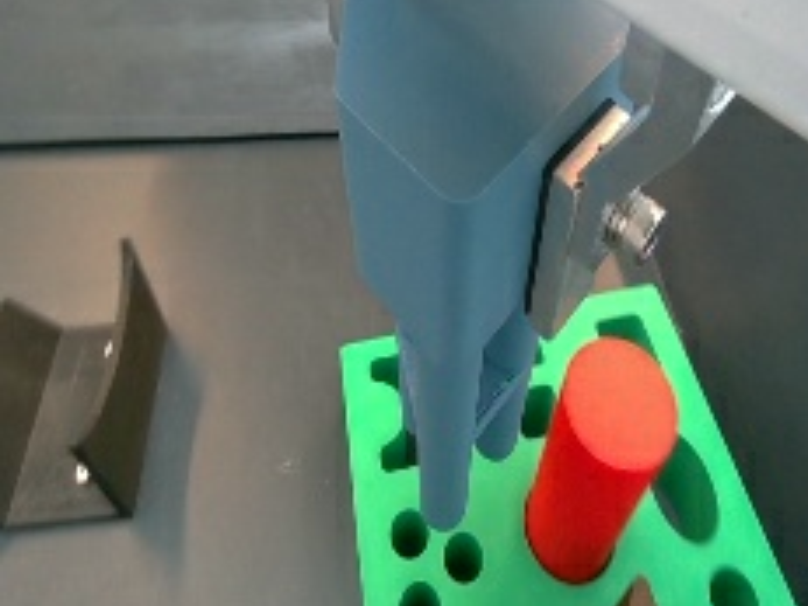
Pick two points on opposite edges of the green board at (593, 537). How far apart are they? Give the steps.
Actual span ≈ 22.8 cm
Edge pixels: (362, 559), (756, 522)
Apparent span = sqrt((756 - 362)^2 + (559 - 522)^2) = 396 px
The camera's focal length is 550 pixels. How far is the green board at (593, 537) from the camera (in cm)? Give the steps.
Depth = focal length * actual span / apparent span = 550 * 22.8 / 396 = 31.7 cm
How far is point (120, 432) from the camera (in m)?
0.344
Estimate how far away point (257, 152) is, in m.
0.526
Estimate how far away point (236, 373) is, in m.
0.411
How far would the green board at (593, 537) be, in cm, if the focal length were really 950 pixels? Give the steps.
Depth = focal length * actual span / apparent span = 950 * 22.8 / 396 = 54.7 cm
